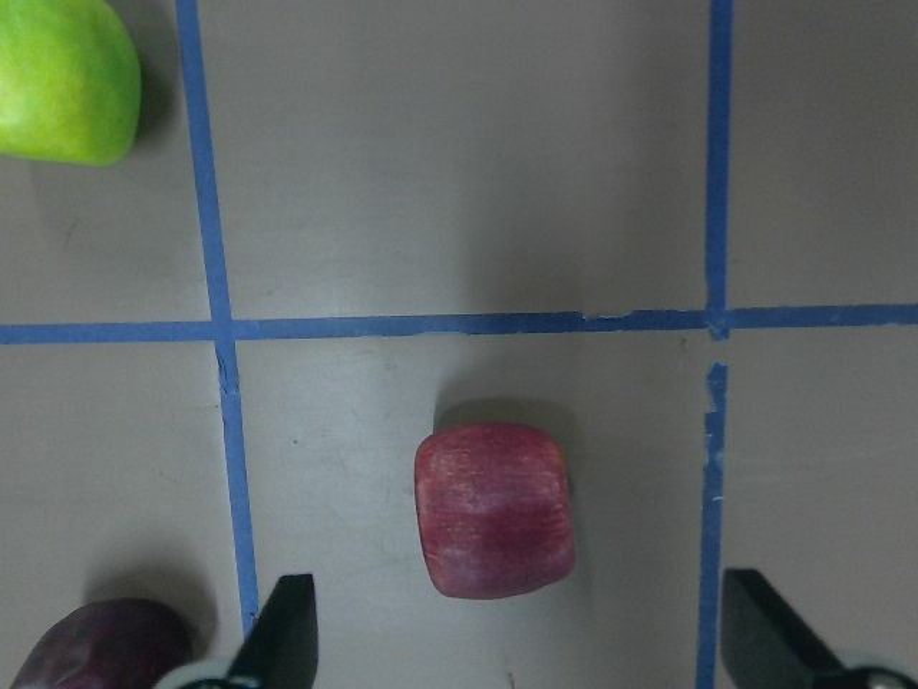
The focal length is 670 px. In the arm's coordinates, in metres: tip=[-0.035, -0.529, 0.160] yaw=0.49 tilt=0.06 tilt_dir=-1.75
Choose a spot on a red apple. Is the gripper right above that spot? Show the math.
Red apple: pixel (492, 501)
Spot straight below the gripper: (503, 432)
Error right in the image ≈ -0.005 m
Error up in the image ≈ -0.022 m
Image right, in the arm's axes = (cos(yaw), sin(yaw)) = (cos(0.49), sin(0.49)) = (0.882, 0.471)
Image up, in the arm's axes = (-sin(yaw), cos(yaw)) = (-0.471, 0.882)
Move = error right * image right + error up * image up = -0.005 * (0.882, 0.471) + (-0.022) * (-0.471, 0.882) = (0.006, -0.022) m
Goal = tip + move = (-0.035, -0.529) + (0.006, -0.022) = (-0.029, -0.551) m
Distance to move = sqrt(0.006^2 + (-0.022)^2) = 0.023 m
Lined up (within 0.02 m)? 0.023 >= 0.02, so no
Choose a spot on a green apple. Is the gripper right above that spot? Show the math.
Green apple: pixel (68, 53)
Spot straight below the gripper: (503, 432)
Error right in the image ≈ -0.164 m
Error up in the image ≈ 0.156 m
Image right, in the arm's axes = (cos(yaw), sin(yaw)) = (cos(0.49), sin(0.49)) = (0.882, 0.471)
Image up, in the arm's axes = (-sin(yaw), cos(yaw)) = (-0.471, 0.882)
Move = error right * image right + error up * image up = -0.164 * (0.882, 0.471) + 0.156 * (-0.471, 0.882) = (-0.218, 0.060) m
Goal = tip + move = (-0.035, -0.529) + (-0.218, 0.060) = (-0.253, -0.469) m
Distance to move = sqrt((-0.218)^2 + 0.060^2) = 0.226 m
Lined up (within 0.02 m)? 0.226 >= 0.02, so no
